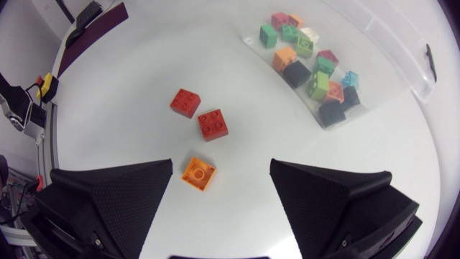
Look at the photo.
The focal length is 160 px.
Prompt: Along the viewing direction, how far away is the orange square duplo brick? (Unit: centimetres)
Response: roughly 18.9 cm

Prompt: Give your best guess for how wide the orange square duplo brick is. (Unit: centimetres)
Response: roughly 3.3 cm

